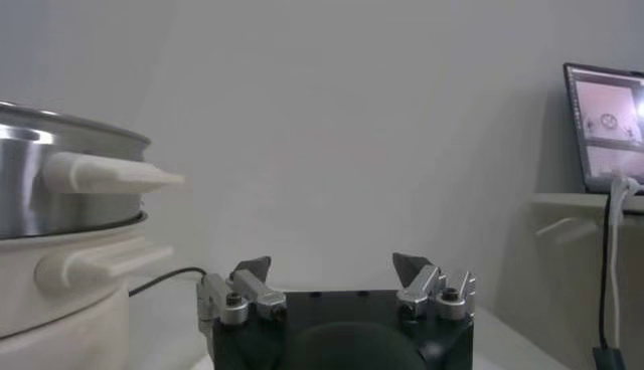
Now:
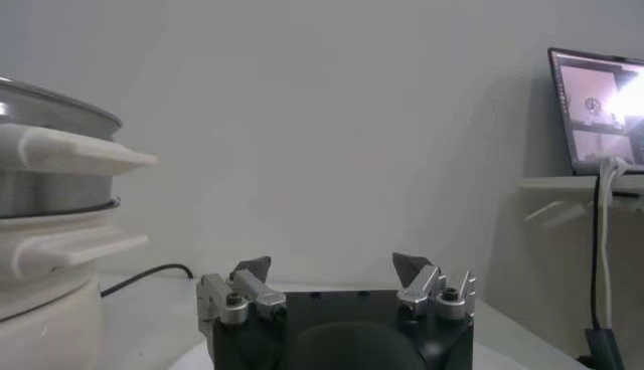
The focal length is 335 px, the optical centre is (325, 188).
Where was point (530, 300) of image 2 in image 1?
[540, 314]
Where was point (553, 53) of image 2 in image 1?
[569, 68]
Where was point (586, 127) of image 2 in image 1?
[601, 143]
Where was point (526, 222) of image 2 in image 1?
[538, 236]
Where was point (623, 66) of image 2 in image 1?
[641, 82]
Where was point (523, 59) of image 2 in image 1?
[538, 74]
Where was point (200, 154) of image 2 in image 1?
[219, 163]
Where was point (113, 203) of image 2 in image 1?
[141, 216]
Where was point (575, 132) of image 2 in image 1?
[589, 148]
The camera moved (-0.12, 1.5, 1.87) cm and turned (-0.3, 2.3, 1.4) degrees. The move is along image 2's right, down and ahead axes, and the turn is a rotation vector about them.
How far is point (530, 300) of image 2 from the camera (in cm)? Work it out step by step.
Same point in image 1: (540, 314)
Lens distortion: small
Without the rotation = (540, 314) rotated by (0.3, -2.3, -1.4) degrees = (524, 304)
Shift in x = 524 − 530 = -6 px, too small to triangulate
Depth ≈ 68.0 cm
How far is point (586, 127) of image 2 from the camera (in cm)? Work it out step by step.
Same point in image 1: (601, 143)
Lens distortion: small
Without the rotation = (601, 143) rotated by (0.3, -2.3, -1.4) degrees = (578, 136)
Shift in y = 136 − 127 = 9 px, too small to triangulate
Depth ≈ 60.5 cm
